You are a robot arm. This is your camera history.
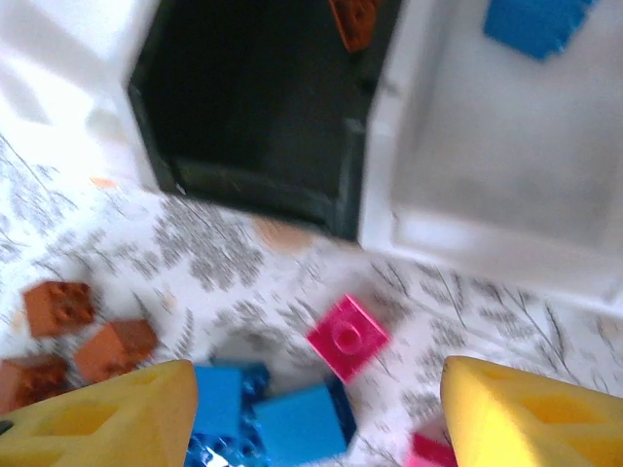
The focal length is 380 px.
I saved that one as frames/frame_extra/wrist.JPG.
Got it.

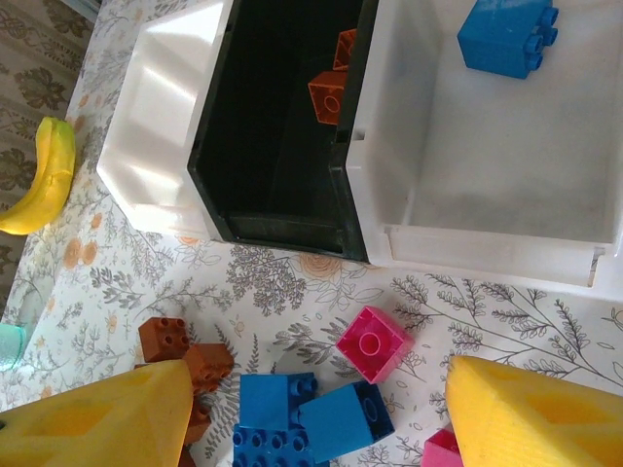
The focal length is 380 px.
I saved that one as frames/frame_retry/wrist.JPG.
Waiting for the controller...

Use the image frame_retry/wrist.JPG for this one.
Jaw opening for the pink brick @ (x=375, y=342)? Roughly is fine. 3 centimeters.
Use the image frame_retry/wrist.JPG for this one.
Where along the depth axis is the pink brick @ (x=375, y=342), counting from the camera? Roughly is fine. 22 centimeters.
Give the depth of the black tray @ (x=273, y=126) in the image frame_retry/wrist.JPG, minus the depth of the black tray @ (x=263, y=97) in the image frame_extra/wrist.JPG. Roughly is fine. 6 centimeters.
